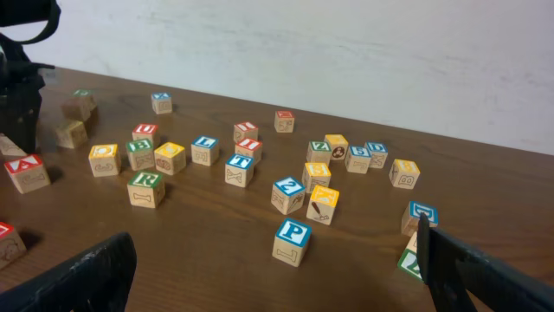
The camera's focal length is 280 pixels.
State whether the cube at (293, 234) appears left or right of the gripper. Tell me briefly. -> Right, judging by the image.
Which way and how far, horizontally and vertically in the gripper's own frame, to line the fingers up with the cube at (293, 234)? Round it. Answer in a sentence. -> Move the gripper 2 centimetres to the right and 11 centimetres down.
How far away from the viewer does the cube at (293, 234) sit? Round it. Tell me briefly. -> The cube at (293, 234) sits about 28 centimetres away.
